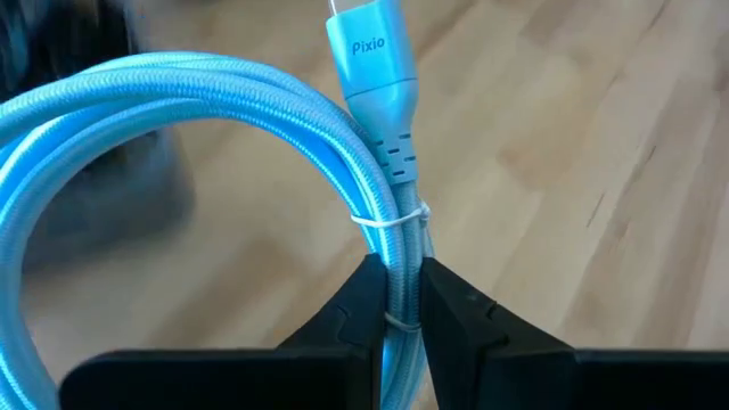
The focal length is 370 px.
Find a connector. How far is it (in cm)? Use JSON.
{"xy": [366, 27], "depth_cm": 8.8}
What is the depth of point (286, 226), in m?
0.209
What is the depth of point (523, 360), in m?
0.046
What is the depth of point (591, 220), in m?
0.248
